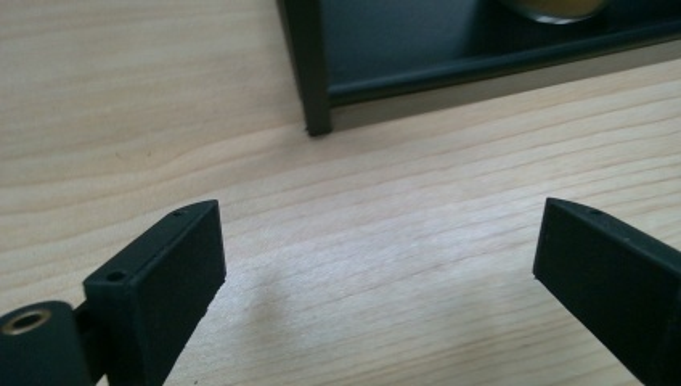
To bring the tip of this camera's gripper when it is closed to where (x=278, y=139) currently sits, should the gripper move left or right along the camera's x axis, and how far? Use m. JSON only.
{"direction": "left", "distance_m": 0.030}

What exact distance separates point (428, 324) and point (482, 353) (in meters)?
0.015

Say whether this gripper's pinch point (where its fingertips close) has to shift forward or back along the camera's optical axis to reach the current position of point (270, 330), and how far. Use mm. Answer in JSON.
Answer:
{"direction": "back", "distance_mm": 21}

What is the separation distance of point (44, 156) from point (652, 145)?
0.660 ft

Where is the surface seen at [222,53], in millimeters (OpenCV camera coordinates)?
(-45, -52, 131)

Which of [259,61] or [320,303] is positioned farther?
[259,61]

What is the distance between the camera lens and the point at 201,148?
0.114m

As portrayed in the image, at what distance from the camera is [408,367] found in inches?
3.49

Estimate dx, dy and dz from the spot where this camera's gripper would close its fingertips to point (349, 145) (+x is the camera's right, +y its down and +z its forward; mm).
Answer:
(-7, -23, 1)

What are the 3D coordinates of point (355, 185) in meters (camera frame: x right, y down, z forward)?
(0.005, -0.002, 0.109)

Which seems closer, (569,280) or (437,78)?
(569,280)

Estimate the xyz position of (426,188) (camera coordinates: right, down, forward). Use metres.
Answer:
(0.027, -0.001, 0.108)

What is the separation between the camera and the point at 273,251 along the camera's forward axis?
0.101 meters

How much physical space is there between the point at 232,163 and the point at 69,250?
0.052 metres

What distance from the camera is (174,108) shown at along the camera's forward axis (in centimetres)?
12.1

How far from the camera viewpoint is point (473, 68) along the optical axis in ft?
0.368

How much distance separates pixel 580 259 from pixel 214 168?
0.099 meters

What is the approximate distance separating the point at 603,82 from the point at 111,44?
185 millimetres

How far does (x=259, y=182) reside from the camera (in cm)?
10.9

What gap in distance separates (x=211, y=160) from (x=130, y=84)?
4.6cm

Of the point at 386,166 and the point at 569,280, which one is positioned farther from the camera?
the point at 386,166

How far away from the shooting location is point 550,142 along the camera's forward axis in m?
0.116

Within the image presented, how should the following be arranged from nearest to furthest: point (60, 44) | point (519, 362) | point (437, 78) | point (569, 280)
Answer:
point (569, 280) < point (519, 362) < point (437, 78) < point (60, 44)

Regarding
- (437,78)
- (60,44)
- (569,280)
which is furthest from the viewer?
(60,44)

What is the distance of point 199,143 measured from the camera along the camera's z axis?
115 millimetres

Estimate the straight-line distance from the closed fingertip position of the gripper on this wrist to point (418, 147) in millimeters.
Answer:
28

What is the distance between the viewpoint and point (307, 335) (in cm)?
9.2
